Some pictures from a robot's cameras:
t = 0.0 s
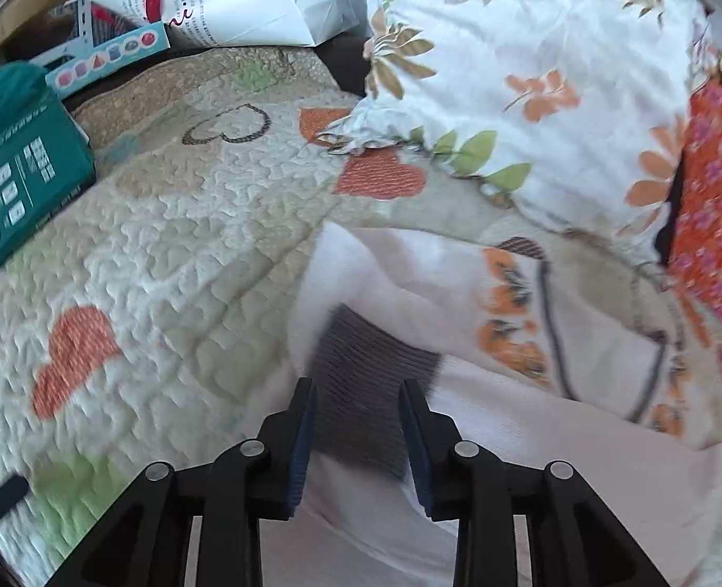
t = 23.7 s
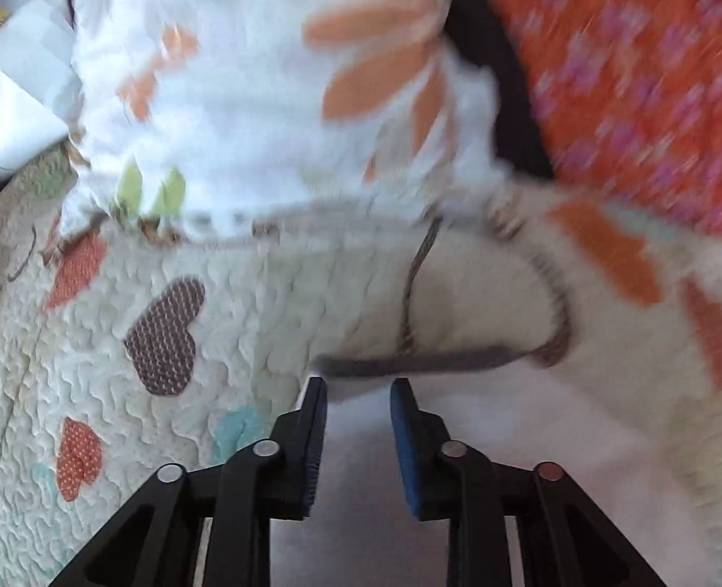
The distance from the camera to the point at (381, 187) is 20 cm.
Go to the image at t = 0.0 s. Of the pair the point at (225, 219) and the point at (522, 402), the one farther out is the point at (225, 219).
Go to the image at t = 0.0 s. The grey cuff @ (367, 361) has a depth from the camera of 17 cm.
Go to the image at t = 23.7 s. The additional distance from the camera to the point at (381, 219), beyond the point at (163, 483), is 14 cm.
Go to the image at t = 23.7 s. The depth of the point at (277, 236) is 21 cm.
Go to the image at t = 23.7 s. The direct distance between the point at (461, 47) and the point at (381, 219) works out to 15 cm.
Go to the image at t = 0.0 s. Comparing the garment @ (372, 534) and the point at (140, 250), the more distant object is the point at (140, 250).
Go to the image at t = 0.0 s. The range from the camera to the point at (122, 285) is 19 cm.
